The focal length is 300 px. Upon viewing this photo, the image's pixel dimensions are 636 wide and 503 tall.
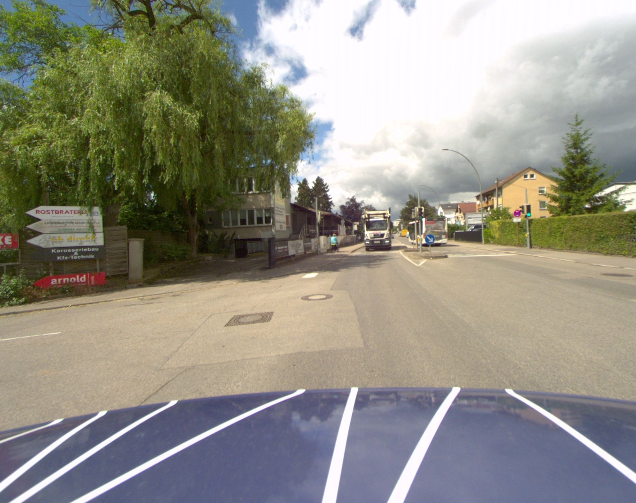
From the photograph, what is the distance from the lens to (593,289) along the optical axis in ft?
24.4

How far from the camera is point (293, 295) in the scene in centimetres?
879

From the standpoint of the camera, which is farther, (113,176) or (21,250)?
(113,176)

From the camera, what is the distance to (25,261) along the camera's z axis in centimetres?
1138

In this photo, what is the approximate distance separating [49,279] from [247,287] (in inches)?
252

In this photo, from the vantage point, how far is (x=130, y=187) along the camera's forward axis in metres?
11.6

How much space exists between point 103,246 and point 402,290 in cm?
1086

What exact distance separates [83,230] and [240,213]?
1930 centimetres

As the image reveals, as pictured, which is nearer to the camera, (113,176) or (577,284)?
(577,284)

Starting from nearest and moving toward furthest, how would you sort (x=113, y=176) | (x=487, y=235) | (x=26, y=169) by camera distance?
(x=26, y=169)
(x=113, y=176)
(x=487, y=235)

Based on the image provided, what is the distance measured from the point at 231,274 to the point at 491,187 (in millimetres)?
64708

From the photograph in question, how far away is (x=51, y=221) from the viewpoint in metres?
11.3

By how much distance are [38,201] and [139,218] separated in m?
7.17

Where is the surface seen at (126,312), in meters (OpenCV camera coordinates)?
(-5.11, 1.62, 9.07)

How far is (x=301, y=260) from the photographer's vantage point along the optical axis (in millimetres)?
18919

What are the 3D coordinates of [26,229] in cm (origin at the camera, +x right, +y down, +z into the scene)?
(-1006, -81, 1201)

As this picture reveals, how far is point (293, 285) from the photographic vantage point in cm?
1063

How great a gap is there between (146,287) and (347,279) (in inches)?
306

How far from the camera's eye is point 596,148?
17.9m

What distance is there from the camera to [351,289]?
29.7 ft

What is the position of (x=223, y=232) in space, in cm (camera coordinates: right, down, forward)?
(-895, -195, 3117)

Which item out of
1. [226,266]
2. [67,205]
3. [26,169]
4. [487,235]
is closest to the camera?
[26,169]

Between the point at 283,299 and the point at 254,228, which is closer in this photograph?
the point at 283,299
